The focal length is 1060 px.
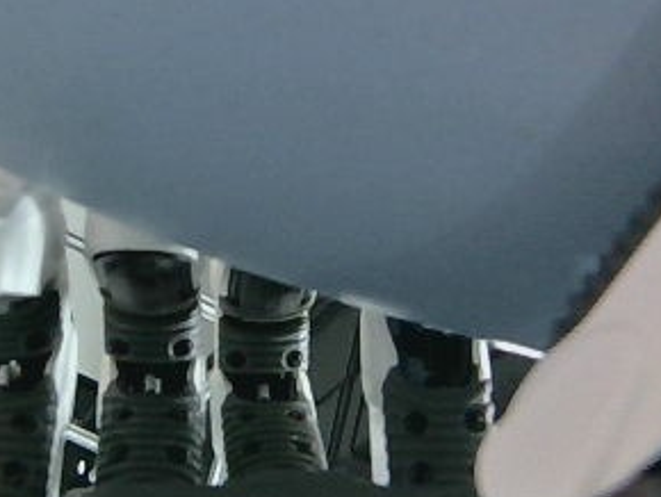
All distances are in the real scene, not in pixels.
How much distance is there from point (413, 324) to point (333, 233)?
52mm

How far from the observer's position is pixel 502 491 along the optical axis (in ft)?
0.33

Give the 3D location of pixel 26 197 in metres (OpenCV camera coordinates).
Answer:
(-0.057, -0.010, 0.194)

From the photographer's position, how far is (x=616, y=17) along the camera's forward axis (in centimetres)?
13.1

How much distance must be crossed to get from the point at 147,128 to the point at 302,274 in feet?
0.11

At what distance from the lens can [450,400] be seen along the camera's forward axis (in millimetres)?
196

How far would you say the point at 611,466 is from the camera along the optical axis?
0.10 metres

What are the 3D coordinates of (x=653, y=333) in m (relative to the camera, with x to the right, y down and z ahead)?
(0.028, 0.007, 0.098)

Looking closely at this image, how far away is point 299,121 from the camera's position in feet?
0.49

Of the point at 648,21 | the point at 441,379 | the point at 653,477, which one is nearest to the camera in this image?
the point at 653,477

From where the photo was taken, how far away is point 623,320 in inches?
4.03

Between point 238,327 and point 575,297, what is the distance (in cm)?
8.1

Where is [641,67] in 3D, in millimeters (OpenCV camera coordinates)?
(37, -22, 132)

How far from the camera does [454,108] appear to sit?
0.14 metres

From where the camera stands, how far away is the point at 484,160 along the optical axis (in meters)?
0.14

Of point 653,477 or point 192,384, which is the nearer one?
point 653,477

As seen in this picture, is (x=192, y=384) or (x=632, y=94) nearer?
(x=632, y=94)

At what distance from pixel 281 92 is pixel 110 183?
0.099 ft

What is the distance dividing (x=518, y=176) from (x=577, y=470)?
1.98 inches

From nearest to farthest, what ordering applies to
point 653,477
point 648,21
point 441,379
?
point 653,477, point 648,21, point 441,379

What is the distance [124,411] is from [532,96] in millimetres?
107

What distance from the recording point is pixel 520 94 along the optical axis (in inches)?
5.27

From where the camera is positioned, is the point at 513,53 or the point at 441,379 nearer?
the point at 513,53
